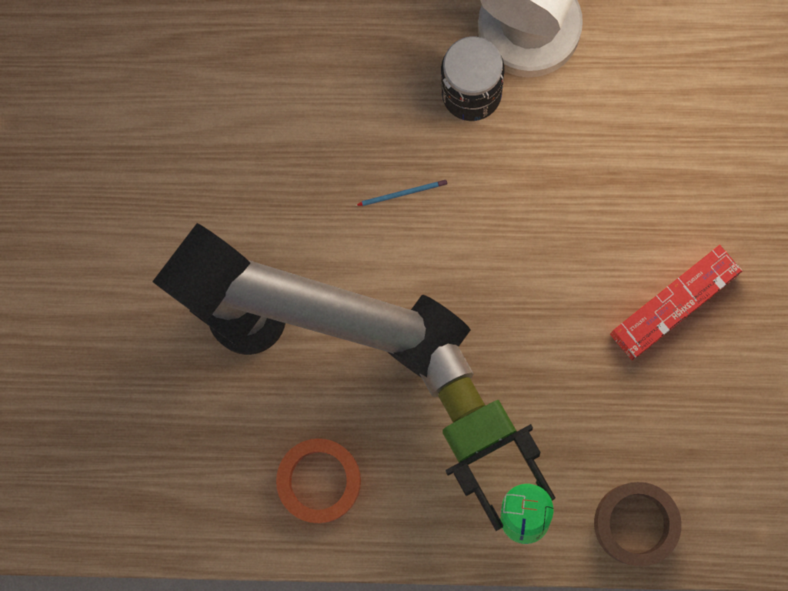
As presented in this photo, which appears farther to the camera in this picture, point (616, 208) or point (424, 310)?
point (616, 208)

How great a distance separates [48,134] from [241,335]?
45.3cm

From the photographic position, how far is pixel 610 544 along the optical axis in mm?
1689

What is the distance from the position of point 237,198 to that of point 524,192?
39.7 cm

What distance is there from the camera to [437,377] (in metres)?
1.670

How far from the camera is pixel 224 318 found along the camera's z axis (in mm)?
1644

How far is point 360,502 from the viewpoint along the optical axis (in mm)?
1760

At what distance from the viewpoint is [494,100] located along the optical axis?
5.860 feet

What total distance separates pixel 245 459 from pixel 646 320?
0.563 m

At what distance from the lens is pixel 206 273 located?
1501 millimetres

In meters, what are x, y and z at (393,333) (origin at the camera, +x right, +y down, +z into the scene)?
(0.000, 0.047, 1.651)

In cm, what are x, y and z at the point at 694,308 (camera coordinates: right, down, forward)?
(39.5, 1.8, 174.5)

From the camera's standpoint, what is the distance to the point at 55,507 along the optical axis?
1.778 m

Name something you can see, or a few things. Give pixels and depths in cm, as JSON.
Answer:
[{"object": "box", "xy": [676, 302], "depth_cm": 174.7}, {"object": "pen", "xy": [402, 192], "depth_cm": 182.3}]

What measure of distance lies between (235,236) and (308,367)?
0.687 feet

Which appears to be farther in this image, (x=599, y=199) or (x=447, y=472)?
(x=599, y=199)

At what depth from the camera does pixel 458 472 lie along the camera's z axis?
164.5 centimetres
